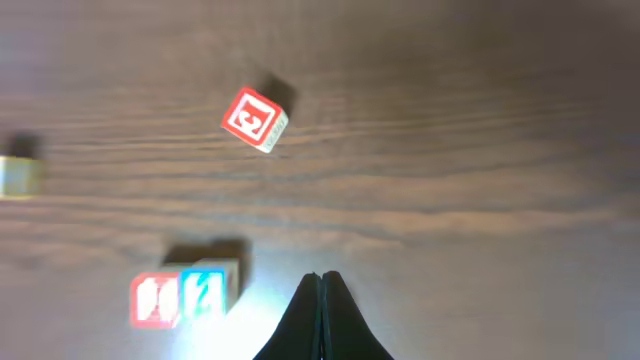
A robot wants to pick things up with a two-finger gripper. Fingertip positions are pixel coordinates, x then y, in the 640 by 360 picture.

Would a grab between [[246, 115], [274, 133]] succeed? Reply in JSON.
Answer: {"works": false, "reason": "too_narrow"}

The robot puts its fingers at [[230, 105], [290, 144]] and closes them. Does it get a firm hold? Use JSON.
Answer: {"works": true}

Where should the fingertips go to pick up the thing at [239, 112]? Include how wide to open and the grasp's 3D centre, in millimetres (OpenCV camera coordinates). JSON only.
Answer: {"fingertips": [[249, 154], [279, 100]], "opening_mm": 44, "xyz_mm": [-37, -36, 230]}

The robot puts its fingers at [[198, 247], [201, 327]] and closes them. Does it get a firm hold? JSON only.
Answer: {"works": true}

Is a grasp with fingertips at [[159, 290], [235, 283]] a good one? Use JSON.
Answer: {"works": false, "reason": "too_narrow"}

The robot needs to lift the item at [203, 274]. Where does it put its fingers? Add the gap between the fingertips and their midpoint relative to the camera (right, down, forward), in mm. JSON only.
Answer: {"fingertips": [[193, 247], [200, 326]], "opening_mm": 55, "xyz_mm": [-84, 76, 227]}

